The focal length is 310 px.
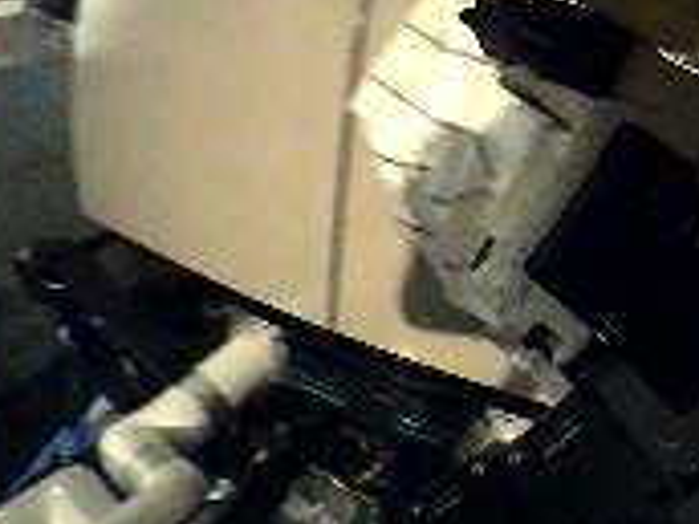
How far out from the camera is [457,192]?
19.9 cm

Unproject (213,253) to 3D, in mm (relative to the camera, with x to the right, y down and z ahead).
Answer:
(-204, -13, 447)

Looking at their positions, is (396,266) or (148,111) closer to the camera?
(396,266)

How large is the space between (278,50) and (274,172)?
134 mm

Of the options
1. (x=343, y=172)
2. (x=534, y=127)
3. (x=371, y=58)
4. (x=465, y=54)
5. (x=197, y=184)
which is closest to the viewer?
(x=534, y=127)

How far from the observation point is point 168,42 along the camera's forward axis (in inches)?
14.43

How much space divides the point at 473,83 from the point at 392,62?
0.080 metres

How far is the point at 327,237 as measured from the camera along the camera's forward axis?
332 millimetres

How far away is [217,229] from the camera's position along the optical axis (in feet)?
1.388

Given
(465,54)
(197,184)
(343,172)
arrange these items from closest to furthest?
(465,54) → (343,172) → (197,184)

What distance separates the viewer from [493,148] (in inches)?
6.36

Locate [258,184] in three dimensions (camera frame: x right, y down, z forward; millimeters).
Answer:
(-110, -91, 358)

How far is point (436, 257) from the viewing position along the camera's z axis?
261mm

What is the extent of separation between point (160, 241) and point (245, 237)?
0.244 metres

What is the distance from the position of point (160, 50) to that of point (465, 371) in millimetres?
623

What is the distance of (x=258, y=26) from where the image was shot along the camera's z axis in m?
0.290

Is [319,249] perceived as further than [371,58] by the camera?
Yes

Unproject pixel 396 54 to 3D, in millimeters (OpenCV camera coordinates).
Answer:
(35, -180, 234)

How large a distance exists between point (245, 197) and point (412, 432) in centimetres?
42.8

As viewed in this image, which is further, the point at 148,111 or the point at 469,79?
the point at 148,111

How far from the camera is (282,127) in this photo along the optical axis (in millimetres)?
316

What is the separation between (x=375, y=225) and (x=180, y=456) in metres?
0.375

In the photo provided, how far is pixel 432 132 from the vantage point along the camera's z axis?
224 millimetres
